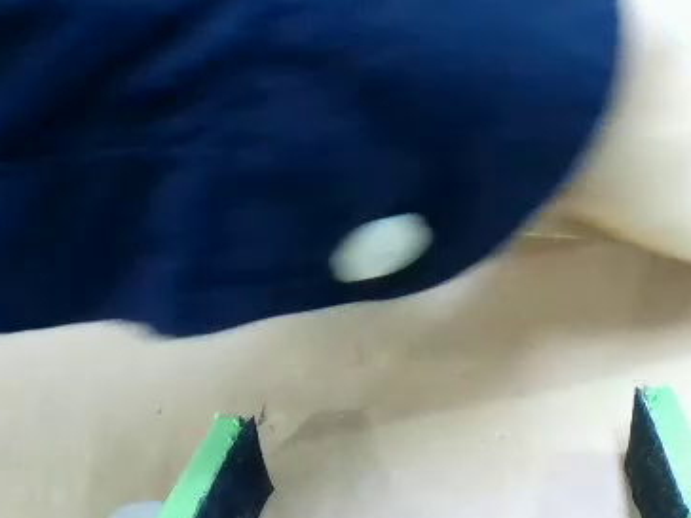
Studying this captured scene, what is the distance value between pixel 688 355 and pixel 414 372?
2.84 inches

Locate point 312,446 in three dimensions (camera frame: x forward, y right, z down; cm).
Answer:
(15.8, -0.8, 4.4)

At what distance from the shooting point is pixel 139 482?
0.508ft

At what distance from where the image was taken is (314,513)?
5.70 inches

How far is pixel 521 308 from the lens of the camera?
0.181 meters

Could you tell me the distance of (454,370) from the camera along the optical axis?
17.0 centimetres

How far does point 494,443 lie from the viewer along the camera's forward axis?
153 mm

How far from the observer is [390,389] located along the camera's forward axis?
16.9 centimetres

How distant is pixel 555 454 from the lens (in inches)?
5.82

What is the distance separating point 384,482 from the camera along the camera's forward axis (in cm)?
14.8

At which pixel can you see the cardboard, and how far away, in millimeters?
(447,407), 163 millimeters

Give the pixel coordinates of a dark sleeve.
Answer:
(162, 27)

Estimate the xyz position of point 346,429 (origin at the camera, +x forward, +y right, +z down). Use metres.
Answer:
(0.161, 0.000, 0.041)
